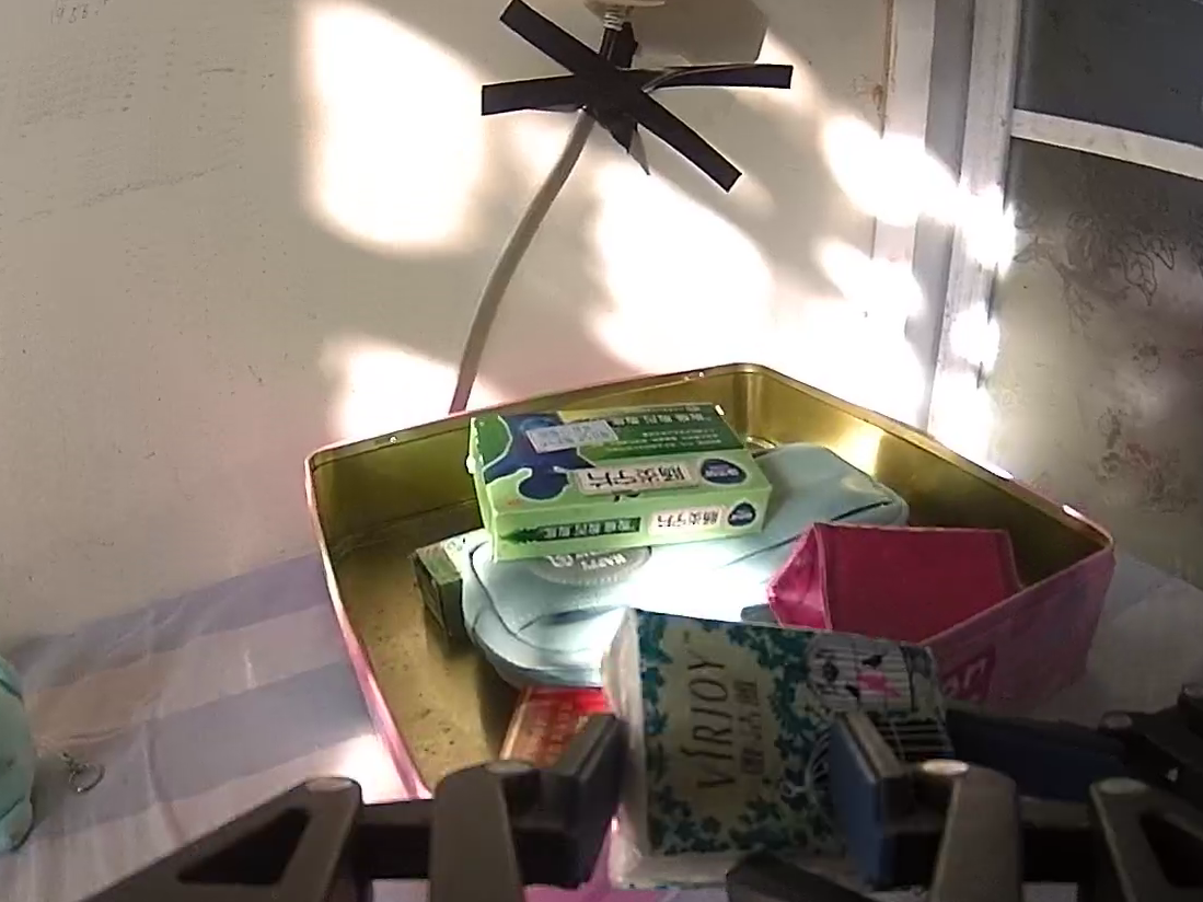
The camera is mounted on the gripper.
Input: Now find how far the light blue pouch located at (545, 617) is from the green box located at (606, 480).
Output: Approximately 71 mm
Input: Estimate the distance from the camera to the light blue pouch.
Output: Approximately 321 mm
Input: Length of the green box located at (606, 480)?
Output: Approximately 130 mm
